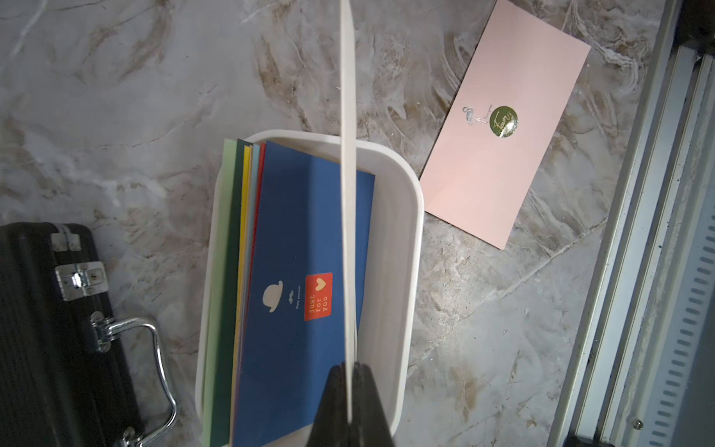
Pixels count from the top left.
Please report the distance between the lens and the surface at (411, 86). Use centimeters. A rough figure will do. 28 centimeters or so.
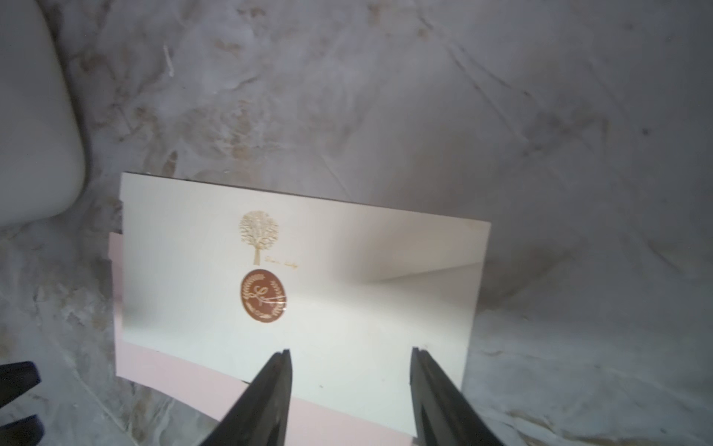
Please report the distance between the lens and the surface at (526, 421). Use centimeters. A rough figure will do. 12 centimeters or so.
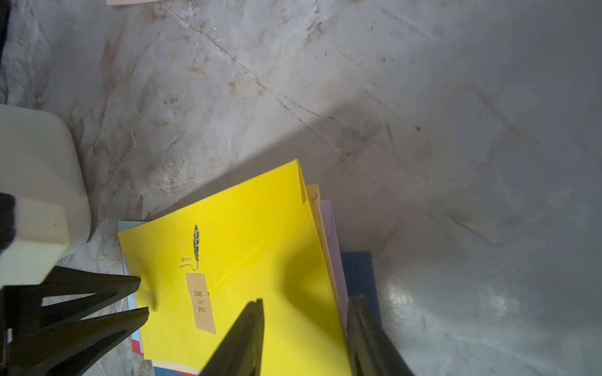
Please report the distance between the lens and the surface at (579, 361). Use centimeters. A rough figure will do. 9 centimeters or so.
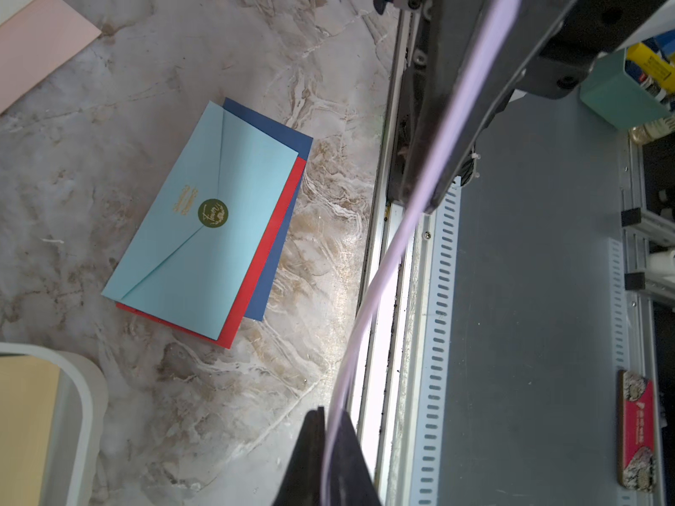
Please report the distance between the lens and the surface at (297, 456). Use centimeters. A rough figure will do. 7 centimeters or so.
